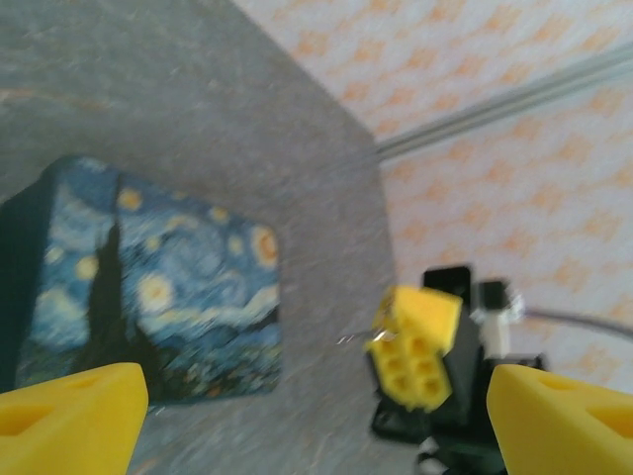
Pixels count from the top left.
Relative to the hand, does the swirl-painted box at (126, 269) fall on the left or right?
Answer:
Left.
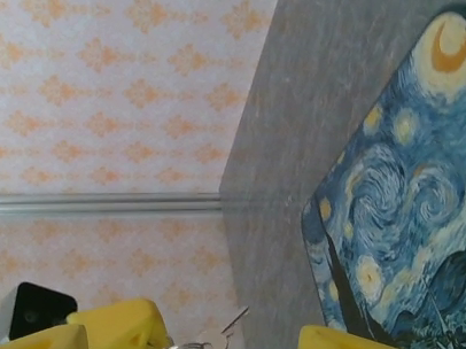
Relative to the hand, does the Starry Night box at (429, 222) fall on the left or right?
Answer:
Right.
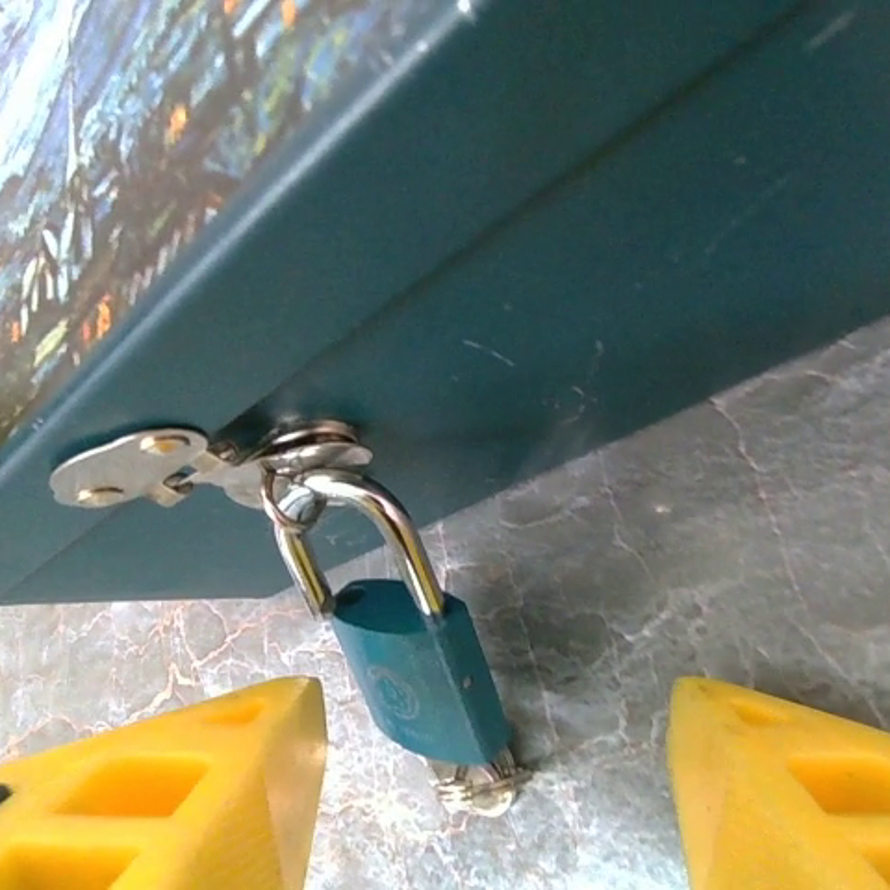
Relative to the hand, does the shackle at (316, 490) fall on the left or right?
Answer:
Left.
